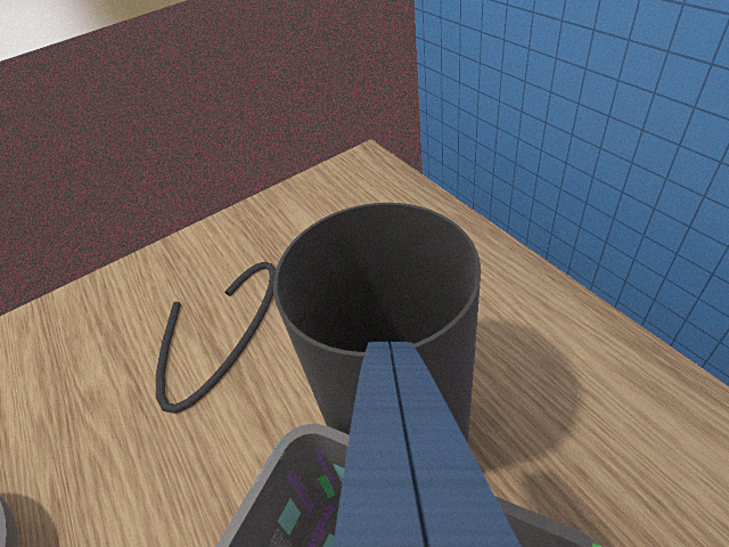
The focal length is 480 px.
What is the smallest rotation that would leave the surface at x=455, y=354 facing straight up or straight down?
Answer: About 90 degrees.
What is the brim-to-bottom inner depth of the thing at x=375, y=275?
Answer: About 13.7 cm.
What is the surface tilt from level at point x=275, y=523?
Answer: About 90 degrees.
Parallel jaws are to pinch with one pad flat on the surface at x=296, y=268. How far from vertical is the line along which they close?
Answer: About 90 degrees.
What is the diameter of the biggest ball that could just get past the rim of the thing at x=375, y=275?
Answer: About 8.2 cm.
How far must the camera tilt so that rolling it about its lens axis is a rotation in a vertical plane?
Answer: About 46 degrees.
